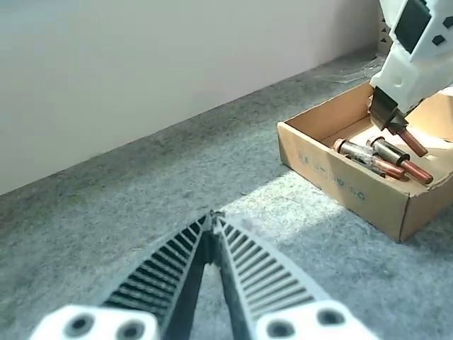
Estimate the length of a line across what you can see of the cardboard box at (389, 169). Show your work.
Real span ≈ 16.0 cm
Edge pixels: (308, 110), (444, 208)
Apparent span = sqrt((444 - 308)^2 + (208 - 110)^2) = 168 px
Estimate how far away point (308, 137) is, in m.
0.302
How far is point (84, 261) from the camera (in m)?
0.304
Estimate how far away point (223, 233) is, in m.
0.119
